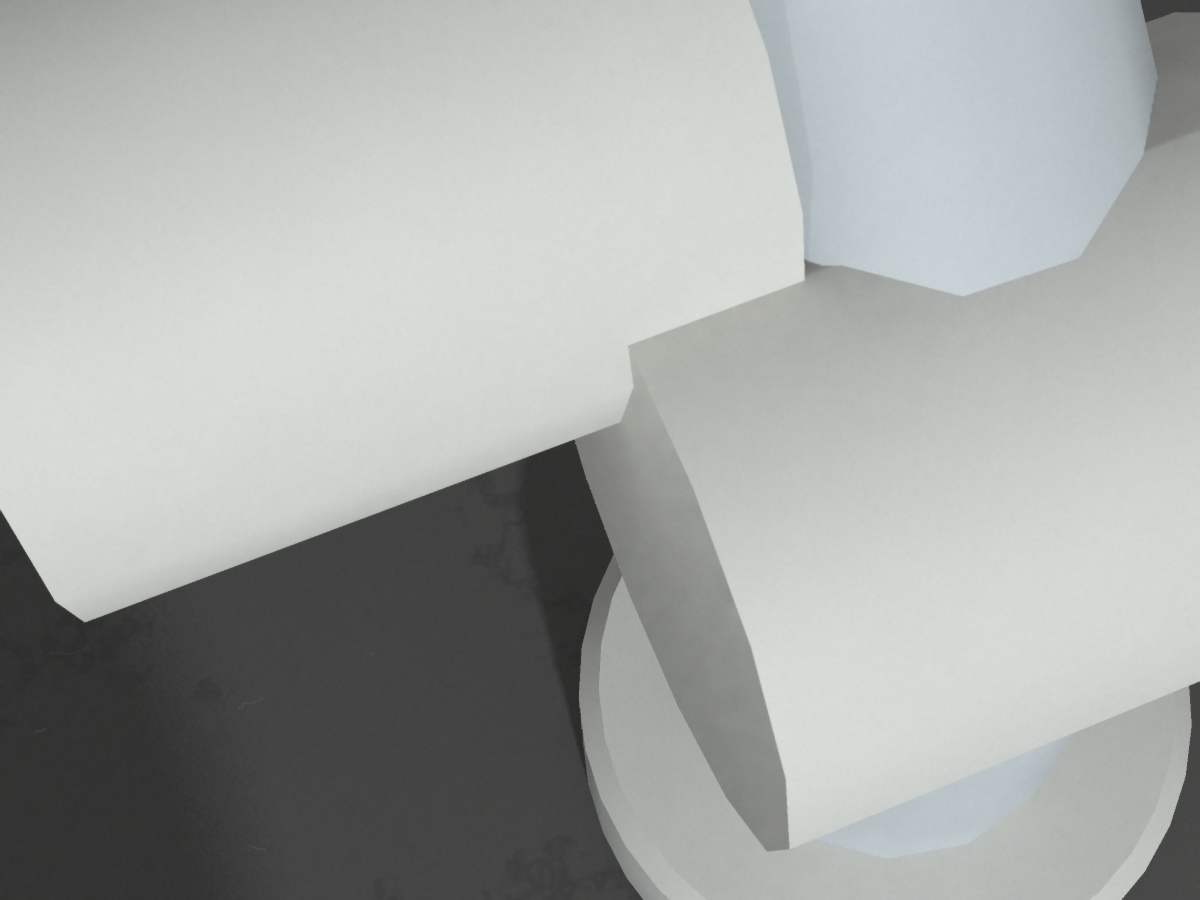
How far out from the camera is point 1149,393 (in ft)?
0.835

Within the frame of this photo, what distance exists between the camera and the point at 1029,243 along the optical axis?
25.6cm

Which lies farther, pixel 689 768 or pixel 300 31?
pixel 689 768

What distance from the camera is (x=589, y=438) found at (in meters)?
0.315

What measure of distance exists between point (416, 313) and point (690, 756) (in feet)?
0.598

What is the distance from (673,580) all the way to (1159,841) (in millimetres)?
156

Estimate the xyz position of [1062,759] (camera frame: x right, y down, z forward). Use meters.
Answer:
(0.089, 0.060, 0.398)

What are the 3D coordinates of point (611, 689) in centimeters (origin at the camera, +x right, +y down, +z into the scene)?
(0.2, 4.7, 40.5)

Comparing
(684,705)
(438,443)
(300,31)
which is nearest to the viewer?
(300,31)

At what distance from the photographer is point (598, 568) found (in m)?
0.453

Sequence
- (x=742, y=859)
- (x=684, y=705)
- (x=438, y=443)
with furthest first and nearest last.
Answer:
(x=742, y=859) > (x=684, y=705) > (x=438, y=443)

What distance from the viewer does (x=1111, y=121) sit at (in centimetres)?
25.9

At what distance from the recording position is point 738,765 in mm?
290

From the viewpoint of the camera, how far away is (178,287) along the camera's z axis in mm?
229

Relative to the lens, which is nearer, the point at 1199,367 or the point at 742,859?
the point at 1199,367

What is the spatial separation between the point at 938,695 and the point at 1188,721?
16.4cm

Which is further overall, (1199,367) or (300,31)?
(1199,367)

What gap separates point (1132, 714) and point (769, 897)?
80mm

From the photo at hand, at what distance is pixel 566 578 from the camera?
45.2 cm

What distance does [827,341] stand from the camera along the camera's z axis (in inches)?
9.98

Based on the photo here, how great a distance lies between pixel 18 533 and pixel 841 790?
10.7cm

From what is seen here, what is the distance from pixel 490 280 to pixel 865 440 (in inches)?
1.94

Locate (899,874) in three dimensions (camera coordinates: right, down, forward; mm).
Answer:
(56, 80, 389)
